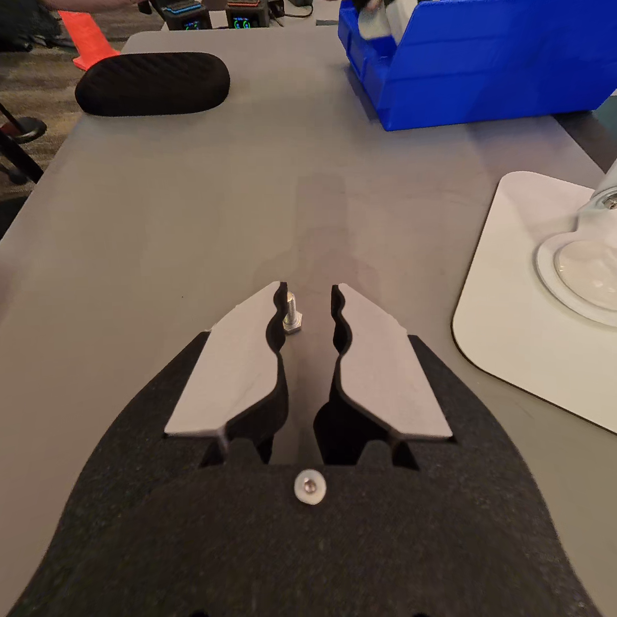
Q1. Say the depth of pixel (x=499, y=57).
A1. around 24.6cm

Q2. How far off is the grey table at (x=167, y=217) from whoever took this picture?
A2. around 23.9cm

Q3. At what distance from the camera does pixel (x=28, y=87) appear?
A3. around 181.2cm

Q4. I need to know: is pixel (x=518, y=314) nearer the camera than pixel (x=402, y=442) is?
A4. no

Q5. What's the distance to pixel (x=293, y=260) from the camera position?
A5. around 21.6cm

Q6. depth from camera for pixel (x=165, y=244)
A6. around 22.5cm

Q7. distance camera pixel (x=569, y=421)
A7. around 15.7cm

